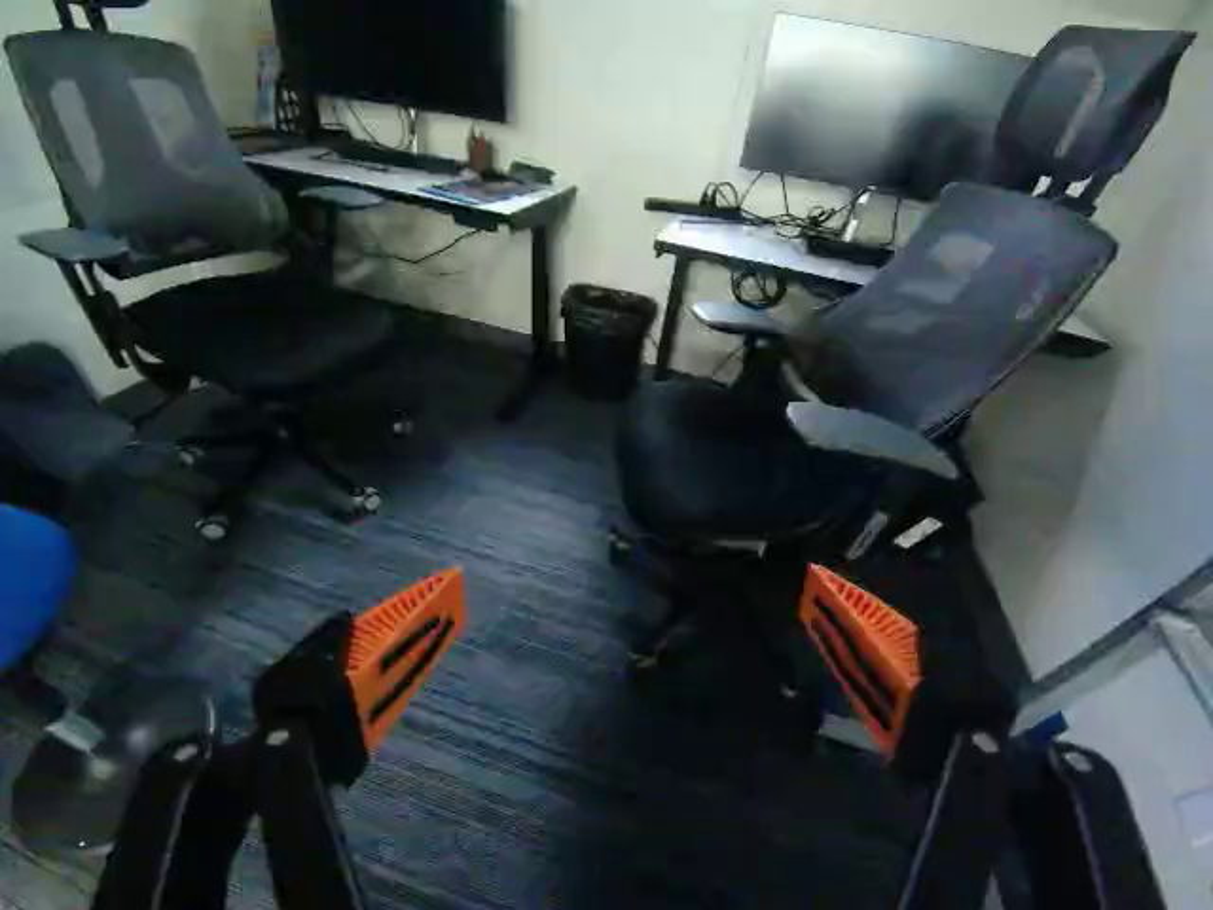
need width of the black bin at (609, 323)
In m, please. 0.31 m
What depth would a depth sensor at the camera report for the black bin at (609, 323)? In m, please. 1.72 m
